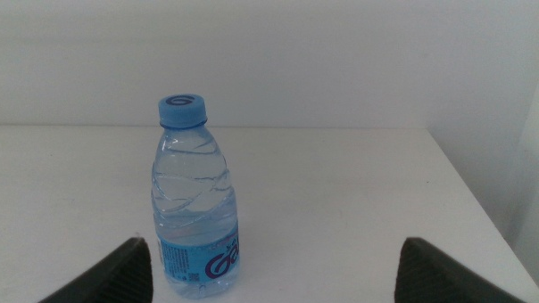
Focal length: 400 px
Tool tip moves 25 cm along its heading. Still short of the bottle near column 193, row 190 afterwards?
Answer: No
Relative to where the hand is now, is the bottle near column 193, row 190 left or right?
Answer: left
